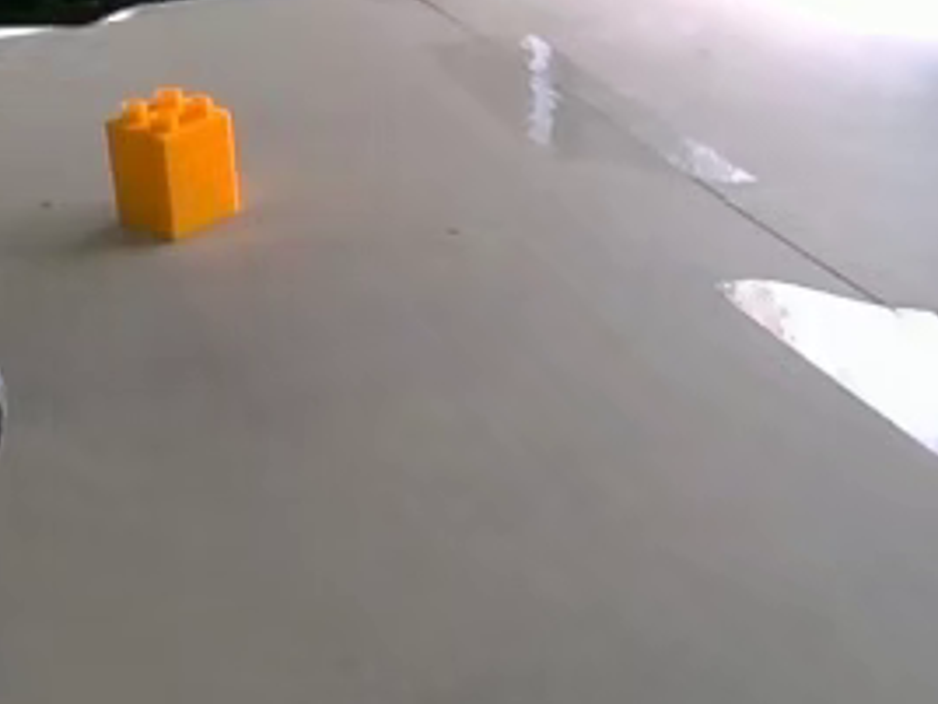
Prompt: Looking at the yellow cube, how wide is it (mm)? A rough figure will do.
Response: 42

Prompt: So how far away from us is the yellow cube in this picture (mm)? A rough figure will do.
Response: 468

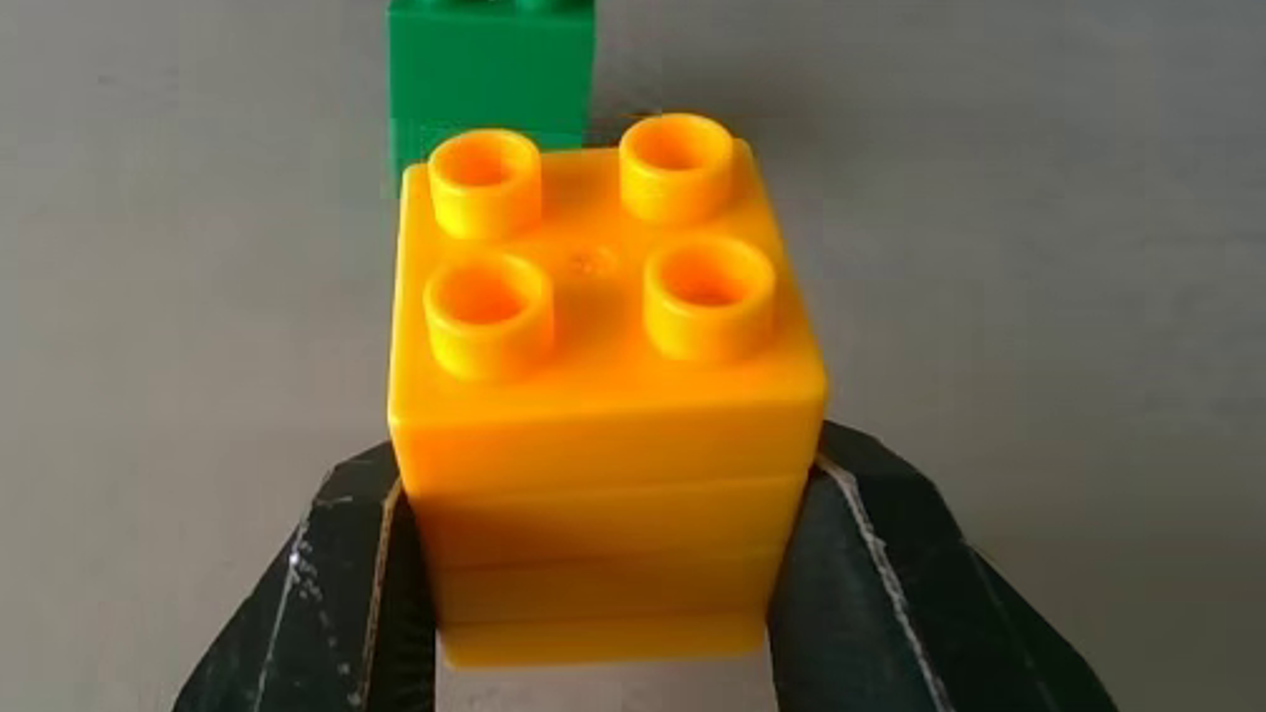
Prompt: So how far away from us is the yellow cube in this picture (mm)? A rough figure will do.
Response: 74

